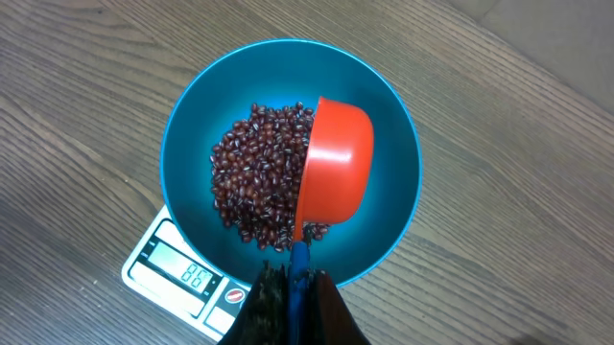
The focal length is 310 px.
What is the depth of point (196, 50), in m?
0.312
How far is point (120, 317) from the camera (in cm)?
25.5
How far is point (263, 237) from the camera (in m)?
0.240
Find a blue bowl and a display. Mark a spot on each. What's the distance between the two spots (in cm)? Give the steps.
Blue bowl: at (278, 72), depth ≈ 23.9 cm
Display: at (165, 258), depth ≈ 25.3 cm
Gap across the image ≈ 17.4 cm
Depth gap = 25.3 - 23.9 = 1.4 cm
Total distance = sqrt(gap across the image^2 + depth gap^2) = sqrt(17.4^2 + 1.4^2) = 17.5 cm
